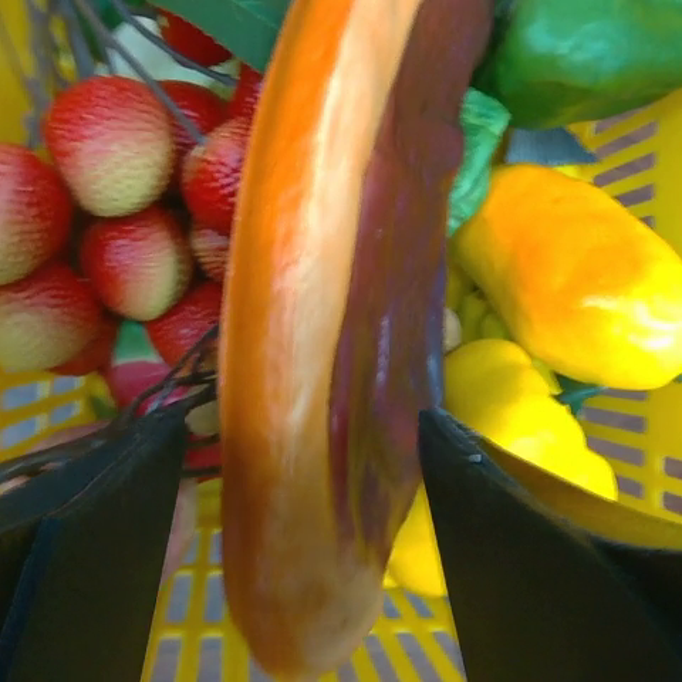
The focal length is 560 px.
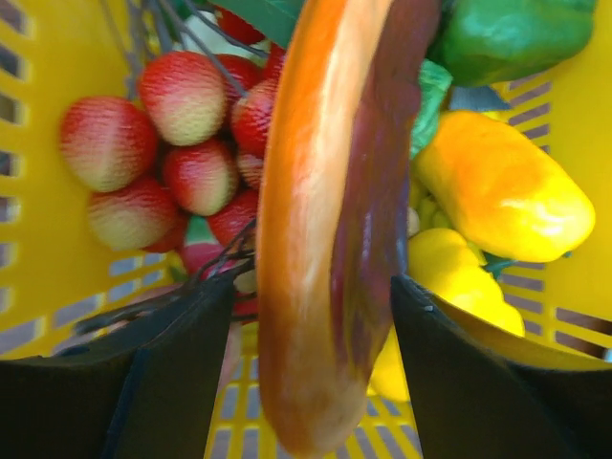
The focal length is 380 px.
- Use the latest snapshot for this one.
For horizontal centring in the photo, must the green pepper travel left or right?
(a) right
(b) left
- b
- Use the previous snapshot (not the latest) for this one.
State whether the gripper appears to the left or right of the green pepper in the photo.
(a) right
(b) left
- b
